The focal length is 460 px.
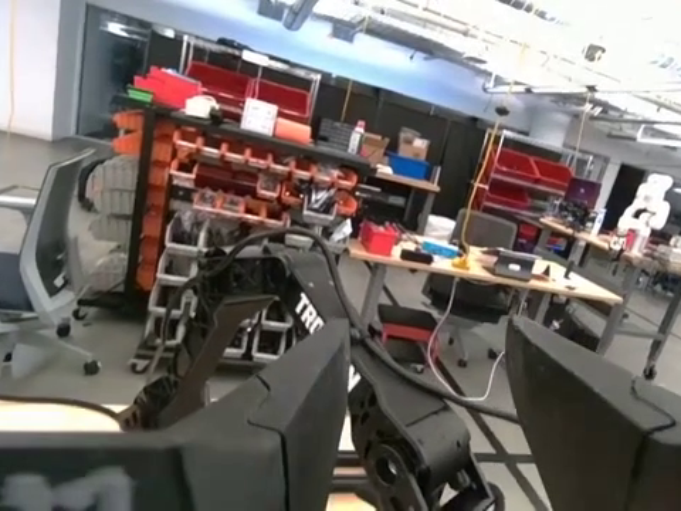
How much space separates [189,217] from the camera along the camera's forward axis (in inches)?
85.98

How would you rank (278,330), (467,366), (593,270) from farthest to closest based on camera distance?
(593,270) > (467,366) > (278,330)

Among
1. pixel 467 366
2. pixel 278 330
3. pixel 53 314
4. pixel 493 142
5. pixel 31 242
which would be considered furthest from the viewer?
pixel 493 142

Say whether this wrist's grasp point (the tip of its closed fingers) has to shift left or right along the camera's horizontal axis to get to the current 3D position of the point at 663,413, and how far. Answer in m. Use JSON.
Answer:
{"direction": "right", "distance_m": 0.023}

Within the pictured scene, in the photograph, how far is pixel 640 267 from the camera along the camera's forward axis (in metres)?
3.330

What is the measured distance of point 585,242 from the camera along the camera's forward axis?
3.642 metres

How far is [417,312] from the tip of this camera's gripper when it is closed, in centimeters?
291.0

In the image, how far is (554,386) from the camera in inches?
3.04

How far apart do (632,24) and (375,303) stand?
155.61 inches

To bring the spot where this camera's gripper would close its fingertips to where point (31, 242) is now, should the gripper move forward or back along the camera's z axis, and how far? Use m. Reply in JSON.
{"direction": "forward", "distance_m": 1.717}

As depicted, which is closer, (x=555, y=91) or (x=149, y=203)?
(x=149, y=203)

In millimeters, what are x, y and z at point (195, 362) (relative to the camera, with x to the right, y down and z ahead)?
(-165, 123, 541)

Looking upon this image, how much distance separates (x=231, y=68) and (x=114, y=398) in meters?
3.142

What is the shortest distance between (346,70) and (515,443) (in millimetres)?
4382

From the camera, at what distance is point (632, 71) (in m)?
4.872

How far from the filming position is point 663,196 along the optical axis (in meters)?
3.184

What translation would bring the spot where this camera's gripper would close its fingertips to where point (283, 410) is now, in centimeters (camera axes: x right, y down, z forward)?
(-2.8, 0.2, -4.4)

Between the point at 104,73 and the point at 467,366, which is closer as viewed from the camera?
the point at 467,366

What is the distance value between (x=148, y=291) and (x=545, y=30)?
182.47 inches

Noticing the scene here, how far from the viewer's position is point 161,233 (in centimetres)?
241.3

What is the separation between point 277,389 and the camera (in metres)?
0.071

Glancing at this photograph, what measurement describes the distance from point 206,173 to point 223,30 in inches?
144.81

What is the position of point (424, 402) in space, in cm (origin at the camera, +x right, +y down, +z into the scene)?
(6.5, 11.2, 34.5)

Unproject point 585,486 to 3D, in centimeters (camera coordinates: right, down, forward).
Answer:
(3.8, 3.6, 6.8)

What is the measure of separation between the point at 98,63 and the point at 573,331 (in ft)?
18.809

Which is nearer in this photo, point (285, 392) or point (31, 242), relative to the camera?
point (285, 392)

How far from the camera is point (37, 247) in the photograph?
1.853m
